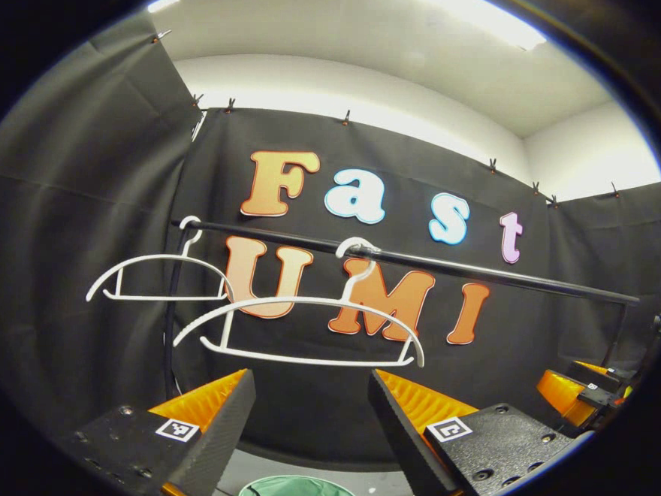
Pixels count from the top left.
Looking at the black rail at (436,265) and the spot at (276,105), what sits nearer the lens is the black rail at (436,265).
Looking through the camera, the spot at (371,106) is about 94.5 centimeters away.
In this image, the depth of the spot at (400,337) is roughly 75.6 centimeters.
In the real scene, the spot at (400,337) and the spot at (298,373) are separated by 41.1 centimeters, point to point.
The estimated distance from the spot at (371,106) to the black rail at (436,265) is 103.1 centimeters.
The camera sees the spot at (129,355) at a depth of 58.8 centimeters.
The spot at (517,252) is at a depth of 78.2 centimeters.
